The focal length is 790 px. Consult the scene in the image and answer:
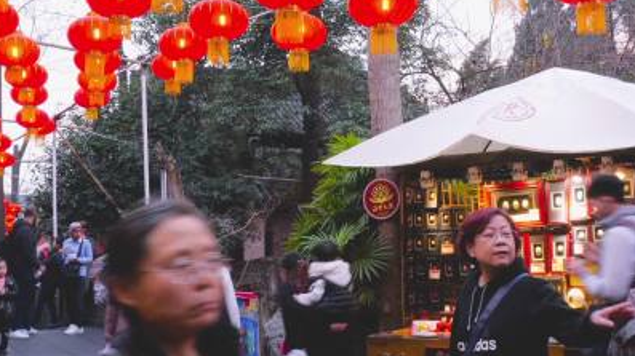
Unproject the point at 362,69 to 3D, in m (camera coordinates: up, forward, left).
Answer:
(3.02, 21.82, -1.25)

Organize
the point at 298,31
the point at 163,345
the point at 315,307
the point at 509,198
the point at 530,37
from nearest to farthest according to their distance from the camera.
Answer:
the point at 163,345
the point at 315,307
the point at 298,31
the point at 509,198
the point at 530,37

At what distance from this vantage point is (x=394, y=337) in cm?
818

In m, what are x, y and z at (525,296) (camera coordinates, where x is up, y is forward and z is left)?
(-0.56, 3.76, -0.99)

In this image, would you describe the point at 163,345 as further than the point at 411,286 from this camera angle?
No

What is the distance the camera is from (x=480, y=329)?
12.4 feet

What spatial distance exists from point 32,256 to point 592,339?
42.8ft

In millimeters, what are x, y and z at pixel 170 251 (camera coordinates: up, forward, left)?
(-158, 1719, 316)

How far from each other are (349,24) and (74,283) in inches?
380

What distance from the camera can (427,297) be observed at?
9844 millimetres

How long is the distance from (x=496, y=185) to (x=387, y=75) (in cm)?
224

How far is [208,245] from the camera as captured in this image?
1.76 metres

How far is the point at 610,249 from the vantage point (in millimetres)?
4073

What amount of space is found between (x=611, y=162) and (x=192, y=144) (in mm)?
14450

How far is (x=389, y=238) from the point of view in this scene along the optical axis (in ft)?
32.4

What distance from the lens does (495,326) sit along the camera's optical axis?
3740 millimetres

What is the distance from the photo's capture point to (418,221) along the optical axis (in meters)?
10.0

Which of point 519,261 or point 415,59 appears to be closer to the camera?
point 519,261

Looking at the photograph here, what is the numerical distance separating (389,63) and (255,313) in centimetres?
391

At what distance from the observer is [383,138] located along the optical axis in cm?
846

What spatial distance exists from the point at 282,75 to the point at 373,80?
10.2 m

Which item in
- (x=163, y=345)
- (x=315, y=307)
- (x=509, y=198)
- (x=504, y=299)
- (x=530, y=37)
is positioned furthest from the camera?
(x=530, y=37)

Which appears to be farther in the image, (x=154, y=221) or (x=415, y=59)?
(x=415, y=59)
